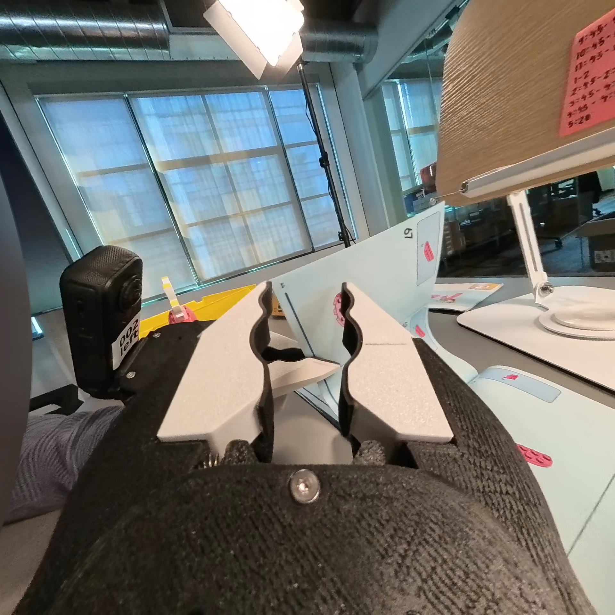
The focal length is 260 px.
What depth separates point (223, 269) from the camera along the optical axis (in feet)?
10.10

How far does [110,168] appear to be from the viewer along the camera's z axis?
2.58 meters

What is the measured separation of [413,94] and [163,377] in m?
5.42

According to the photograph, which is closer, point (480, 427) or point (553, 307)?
point (480, 427)

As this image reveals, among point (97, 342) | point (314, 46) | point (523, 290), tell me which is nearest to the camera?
point (97, 342)

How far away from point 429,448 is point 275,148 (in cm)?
379.2

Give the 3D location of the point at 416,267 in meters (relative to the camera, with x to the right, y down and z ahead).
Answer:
(0.089, -0.033, 0.210)

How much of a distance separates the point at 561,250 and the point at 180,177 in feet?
14.08

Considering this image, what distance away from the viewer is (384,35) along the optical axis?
2.73 meters

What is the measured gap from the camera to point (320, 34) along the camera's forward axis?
2.52 m

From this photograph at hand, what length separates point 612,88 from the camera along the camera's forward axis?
193mm

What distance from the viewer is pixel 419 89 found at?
4.04 metres

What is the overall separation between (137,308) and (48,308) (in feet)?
5.72

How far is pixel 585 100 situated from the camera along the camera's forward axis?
20.9 centimetres

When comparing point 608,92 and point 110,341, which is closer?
point 110,341

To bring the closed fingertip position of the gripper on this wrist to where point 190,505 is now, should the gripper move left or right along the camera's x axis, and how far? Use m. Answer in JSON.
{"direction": "left", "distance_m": 0.021}

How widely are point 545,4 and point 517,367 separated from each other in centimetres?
32.8

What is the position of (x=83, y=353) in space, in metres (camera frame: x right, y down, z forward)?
(-0.141, 0.029, 0.162)

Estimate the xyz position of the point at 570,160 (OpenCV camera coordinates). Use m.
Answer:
(0.210, -0.117, 0.206)

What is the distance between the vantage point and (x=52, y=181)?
2380 millimetres

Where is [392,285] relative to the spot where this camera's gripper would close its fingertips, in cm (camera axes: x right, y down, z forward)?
(6.6, -0.3, 4.7)

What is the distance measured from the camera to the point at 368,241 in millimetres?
173

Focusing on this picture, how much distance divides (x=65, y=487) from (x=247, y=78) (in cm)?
392.7

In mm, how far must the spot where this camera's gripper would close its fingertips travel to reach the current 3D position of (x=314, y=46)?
3519

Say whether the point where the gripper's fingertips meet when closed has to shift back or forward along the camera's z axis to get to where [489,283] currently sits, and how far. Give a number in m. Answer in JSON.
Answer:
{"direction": "forward", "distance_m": 0.295}

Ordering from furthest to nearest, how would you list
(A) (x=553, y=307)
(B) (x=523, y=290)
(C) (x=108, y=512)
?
1. (B) (x=523, y=290)
2. (A) (x=553, y=307)
3. (C) (x=108, y=512)

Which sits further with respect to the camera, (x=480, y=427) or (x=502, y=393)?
(x=502, y=393)
